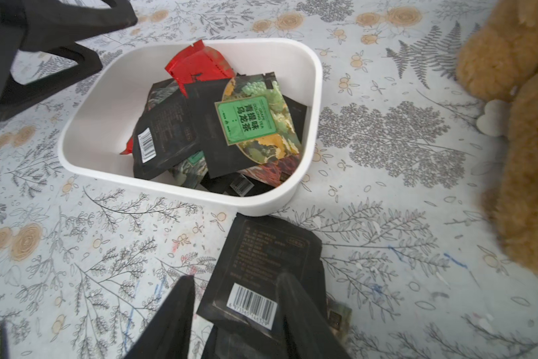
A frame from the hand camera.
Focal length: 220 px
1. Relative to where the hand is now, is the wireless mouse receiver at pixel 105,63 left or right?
I'd need a view that shows the wireless mouse receiver, and this one doesn't.
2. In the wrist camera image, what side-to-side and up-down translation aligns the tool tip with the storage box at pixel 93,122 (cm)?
16.1 cm left / 1.1 cm up
